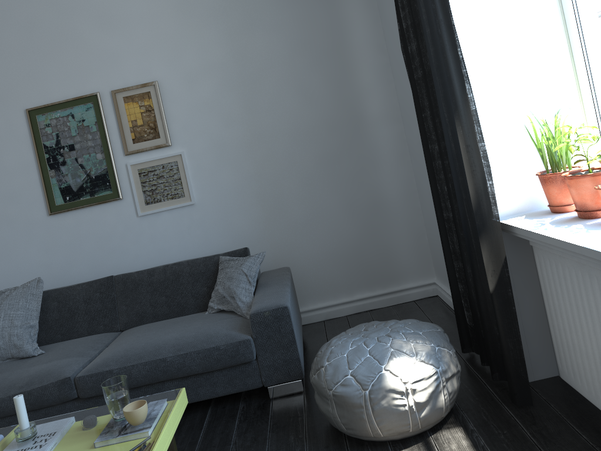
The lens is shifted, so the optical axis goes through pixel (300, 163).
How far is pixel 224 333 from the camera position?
112 inches

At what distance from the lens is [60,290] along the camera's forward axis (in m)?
3.53

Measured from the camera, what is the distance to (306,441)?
2.29 meters

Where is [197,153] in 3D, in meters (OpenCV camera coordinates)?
(-0.78, -0.08, 3.90)

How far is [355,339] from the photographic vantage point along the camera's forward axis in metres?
2.35

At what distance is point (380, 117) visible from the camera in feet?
12.8

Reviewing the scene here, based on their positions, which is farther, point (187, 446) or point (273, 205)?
point (273, 205)

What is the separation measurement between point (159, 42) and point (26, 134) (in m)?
1.21

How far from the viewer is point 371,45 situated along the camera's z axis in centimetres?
391

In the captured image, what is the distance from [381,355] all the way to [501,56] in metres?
1.44

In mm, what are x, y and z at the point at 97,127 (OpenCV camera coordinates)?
(-1523, -276, 3883)

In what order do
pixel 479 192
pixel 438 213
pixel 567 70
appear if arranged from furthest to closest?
pixel 438 213 → pixel 567 70 → pixel 479 192

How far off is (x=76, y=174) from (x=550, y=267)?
3.27 meters

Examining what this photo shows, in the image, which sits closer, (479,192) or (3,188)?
(479,192)

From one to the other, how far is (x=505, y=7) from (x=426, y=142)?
76cm

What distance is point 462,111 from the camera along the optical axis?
2153 millimetres

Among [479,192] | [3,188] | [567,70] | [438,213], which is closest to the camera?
[479,192]

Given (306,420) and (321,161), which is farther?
(321,161)

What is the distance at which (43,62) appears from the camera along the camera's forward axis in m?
3.88

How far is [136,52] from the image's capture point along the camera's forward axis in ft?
12.7

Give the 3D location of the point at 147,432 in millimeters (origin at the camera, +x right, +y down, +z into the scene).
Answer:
(-3019, 5302, 10206)

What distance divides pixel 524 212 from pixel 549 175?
26cm

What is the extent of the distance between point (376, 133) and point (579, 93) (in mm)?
1699
